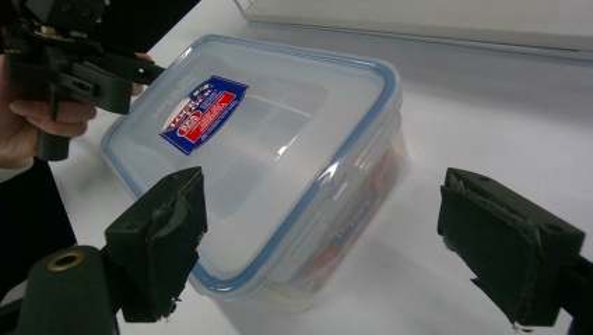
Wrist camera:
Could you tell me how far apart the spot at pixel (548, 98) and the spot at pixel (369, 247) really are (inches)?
5.0
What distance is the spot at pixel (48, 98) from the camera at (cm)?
25.2
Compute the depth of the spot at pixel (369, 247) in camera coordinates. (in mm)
165
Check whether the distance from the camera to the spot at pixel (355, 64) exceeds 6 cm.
yes
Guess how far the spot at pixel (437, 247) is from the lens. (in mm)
150
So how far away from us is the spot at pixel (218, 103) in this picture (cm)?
17.4
